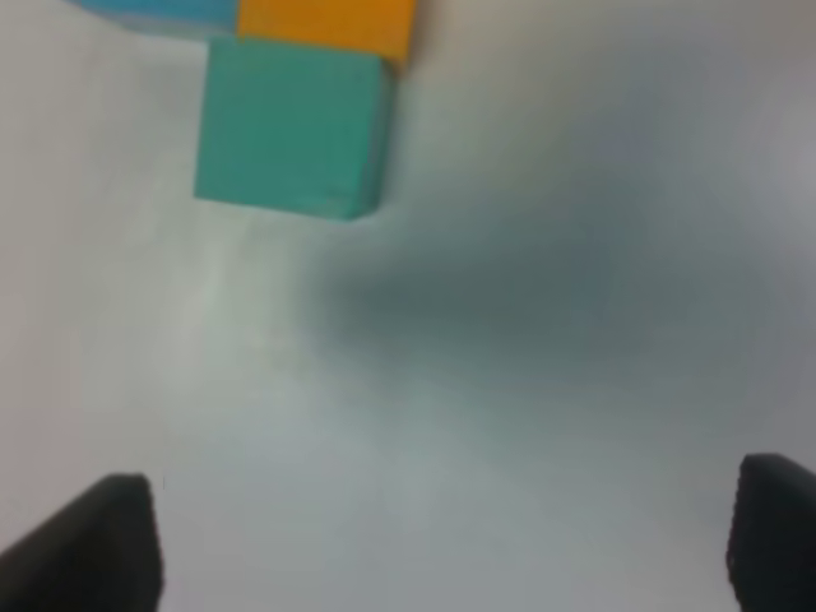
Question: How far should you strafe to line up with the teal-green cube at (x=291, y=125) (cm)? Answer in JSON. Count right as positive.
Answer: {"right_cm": -2.7}

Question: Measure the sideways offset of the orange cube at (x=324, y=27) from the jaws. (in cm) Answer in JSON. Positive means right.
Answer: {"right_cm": -1.9}

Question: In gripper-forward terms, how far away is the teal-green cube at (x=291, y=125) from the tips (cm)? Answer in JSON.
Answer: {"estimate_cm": 8.2}

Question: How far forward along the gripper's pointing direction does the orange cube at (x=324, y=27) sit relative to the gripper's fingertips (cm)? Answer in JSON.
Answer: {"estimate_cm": 8.7}

